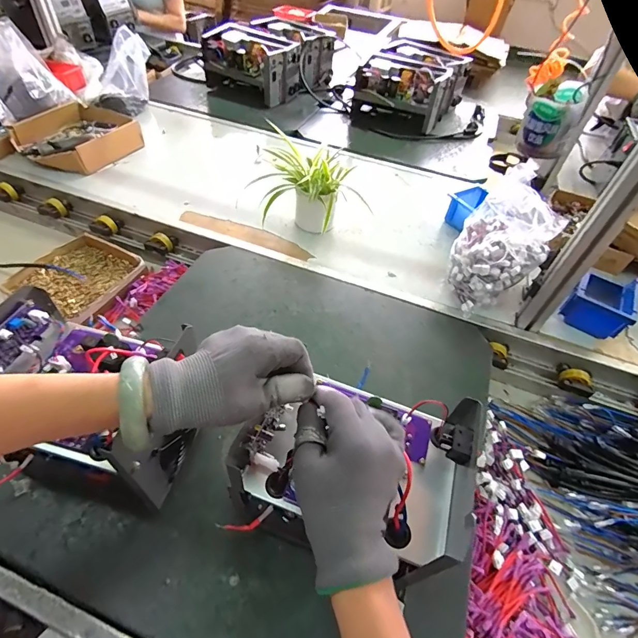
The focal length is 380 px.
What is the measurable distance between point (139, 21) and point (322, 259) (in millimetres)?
1844

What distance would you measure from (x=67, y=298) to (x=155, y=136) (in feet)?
2.462

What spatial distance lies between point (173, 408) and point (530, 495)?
554 millimetres

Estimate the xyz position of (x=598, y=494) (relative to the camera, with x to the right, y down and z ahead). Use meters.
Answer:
(0.437, 0.275, 0.597)

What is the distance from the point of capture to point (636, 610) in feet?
1.663

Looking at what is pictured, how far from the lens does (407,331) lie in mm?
709

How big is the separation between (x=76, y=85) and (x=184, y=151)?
361 mm

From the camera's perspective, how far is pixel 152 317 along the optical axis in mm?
670

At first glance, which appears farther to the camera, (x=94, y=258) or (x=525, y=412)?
(x=94, y=258)

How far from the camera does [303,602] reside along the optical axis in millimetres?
421

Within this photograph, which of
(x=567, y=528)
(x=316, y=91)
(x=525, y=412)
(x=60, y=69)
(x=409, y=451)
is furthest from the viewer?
(x=316, y=91)

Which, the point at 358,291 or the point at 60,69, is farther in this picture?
the point at 60,69

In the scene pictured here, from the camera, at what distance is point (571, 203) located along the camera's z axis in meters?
0.951

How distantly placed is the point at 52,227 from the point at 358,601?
102.7cm

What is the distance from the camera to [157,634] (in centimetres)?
39.9

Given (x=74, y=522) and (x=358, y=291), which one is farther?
(x=358, y=291)

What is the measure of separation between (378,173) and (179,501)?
897mm

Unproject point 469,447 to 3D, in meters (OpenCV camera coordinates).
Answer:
(0.142, 0.121, 0.358)

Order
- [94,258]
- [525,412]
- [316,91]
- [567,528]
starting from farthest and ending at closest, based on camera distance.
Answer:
[316,91] > [94,258] > [525,412] > [567,528]

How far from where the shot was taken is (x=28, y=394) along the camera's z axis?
264mm

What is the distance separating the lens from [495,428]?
637 mm

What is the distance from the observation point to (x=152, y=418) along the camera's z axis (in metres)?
0.275

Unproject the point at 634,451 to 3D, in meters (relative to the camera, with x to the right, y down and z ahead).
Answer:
(0.515, 0.217, 0.624)
